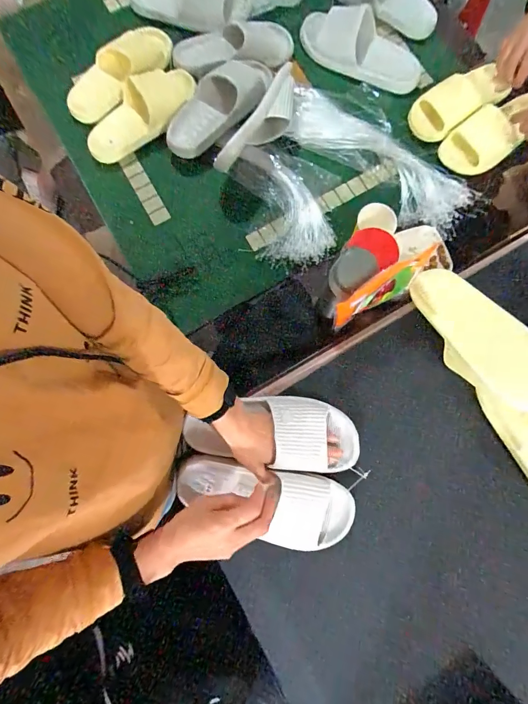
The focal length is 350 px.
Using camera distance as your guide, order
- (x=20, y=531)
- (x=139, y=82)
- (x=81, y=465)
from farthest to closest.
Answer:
(x=139, y=82), (x=81, y=465), (x=20, y=531)

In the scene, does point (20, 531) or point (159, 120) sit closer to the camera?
point (20, 531)

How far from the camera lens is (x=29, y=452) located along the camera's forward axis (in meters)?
0.256

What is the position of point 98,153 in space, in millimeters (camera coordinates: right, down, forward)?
(-340, -408, 729)

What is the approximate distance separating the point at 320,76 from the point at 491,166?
423 mm

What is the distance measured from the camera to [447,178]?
2.341 feet

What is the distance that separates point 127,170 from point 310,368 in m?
0.552

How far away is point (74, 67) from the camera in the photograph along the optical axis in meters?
0.743

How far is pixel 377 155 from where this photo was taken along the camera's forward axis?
726 mm

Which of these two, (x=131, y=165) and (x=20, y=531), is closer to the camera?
(x=20, y=531)

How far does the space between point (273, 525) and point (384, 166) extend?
28.11 inches

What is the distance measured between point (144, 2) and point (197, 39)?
0.159 meters

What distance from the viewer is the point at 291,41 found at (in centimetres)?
76.4

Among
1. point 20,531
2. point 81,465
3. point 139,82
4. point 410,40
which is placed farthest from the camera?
point 410,40

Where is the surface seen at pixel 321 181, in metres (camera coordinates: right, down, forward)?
(0.111, -0.333, 0.691)

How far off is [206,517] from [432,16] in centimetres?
104.9

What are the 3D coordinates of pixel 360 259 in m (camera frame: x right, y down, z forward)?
(0.135, -0.130, 0.497)

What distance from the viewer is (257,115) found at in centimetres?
67.8

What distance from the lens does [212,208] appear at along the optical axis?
28.95 inches

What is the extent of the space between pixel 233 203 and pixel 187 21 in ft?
1.319

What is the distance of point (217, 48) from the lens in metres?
0.725

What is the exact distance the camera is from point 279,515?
0.512 meters

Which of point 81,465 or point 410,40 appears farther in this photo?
point 410,40
